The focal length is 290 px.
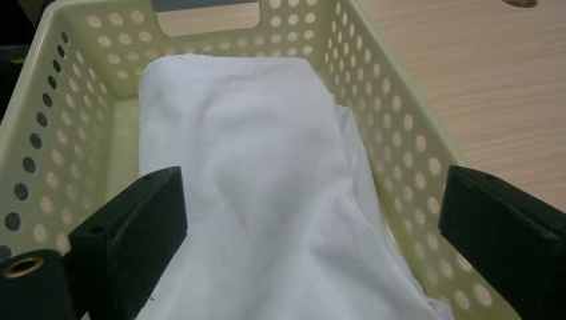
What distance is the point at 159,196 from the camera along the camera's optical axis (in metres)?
0.076

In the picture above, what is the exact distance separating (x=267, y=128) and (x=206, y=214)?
66 mm

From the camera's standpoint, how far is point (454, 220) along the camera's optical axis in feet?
0.284

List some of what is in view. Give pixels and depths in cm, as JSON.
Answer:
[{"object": "white cloth", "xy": [267, 180], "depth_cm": 17.4}]

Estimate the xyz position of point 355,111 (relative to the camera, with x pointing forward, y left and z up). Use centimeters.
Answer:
(22.4, -5.6, 3.8)

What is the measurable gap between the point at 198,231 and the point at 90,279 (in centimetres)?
11.1

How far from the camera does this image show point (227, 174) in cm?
17.7

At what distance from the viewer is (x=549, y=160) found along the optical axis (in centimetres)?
23.8

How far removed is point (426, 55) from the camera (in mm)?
310

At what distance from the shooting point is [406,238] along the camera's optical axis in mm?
183

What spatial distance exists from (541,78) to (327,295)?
319 mm

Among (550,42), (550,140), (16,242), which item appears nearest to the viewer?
(16,242)

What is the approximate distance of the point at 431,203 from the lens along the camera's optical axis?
0.155 meters

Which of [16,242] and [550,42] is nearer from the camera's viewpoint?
[16,242]

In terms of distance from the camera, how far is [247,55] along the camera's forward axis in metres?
0.259

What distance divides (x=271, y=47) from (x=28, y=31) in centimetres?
151.5

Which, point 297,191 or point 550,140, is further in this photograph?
point 550,140

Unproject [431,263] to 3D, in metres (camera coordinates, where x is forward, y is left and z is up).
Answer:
(0.162, -0.083, -0.058)
